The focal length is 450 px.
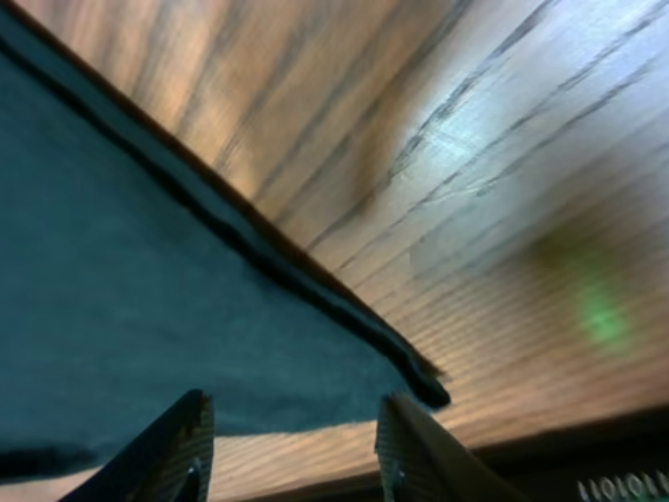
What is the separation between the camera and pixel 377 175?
95 mm

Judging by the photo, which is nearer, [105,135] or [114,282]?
[105,135]

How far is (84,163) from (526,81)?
0.091m

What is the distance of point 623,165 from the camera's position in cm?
8.9

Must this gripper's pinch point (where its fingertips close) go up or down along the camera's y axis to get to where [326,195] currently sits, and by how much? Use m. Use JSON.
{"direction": "up", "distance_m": 0.047}

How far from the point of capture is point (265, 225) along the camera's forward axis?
0.356ft

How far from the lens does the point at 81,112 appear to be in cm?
8.7

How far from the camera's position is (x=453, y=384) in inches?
6.27

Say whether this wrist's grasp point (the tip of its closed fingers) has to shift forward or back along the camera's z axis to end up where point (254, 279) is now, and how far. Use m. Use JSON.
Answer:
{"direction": "forward", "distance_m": 0.028}

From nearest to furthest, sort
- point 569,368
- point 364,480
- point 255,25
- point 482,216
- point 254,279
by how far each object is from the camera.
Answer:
point 255,25
point 482,216
point 254,279
point 569,368
point 364,480

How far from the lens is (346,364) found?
15.1 cm

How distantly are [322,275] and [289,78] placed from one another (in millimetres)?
56

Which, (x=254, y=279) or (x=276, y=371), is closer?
(x=254, y=279)

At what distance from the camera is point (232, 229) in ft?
0.358

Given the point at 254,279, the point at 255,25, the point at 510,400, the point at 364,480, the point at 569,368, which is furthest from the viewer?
the point at 364,480

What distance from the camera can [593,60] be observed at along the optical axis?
0.245 feet

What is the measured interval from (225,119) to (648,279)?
103 mm

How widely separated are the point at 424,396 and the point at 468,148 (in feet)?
0.338

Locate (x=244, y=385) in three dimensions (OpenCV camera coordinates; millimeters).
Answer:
(-34, 51, 168)

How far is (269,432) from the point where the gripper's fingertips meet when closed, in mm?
115

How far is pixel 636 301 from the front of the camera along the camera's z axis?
0.387ft

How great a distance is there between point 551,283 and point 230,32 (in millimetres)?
93

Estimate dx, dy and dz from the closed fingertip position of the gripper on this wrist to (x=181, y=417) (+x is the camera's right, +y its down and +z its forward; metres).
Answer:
(-0.018, -0.006, -0.018)

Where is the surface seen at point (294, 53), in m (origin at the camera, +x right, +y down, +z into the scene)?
(-0.007, -0.034, 0.076)

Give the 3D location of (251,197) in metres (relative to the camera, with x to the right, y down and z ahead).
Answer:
(-0.019, -0.012, 0.102)

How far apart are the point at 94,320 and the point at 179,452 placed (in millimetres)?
91

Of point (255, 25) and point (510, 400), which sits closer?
point (255, 25)
